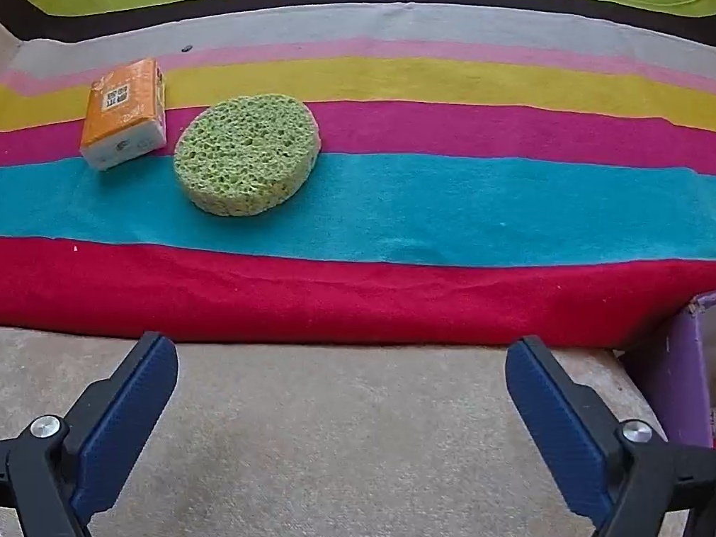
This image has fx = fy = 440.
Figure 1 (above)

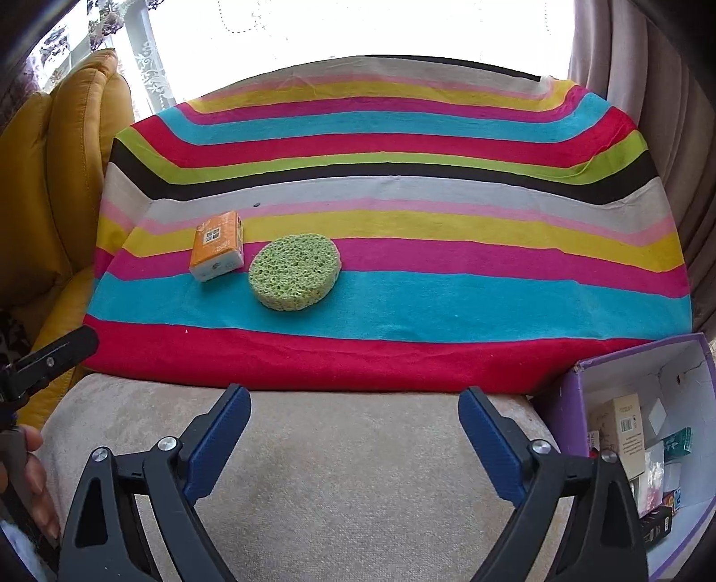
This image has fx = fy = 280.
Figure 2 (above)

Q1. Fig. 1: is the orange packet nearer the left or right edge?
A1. left

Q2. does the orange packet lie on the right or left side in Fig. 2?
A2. left

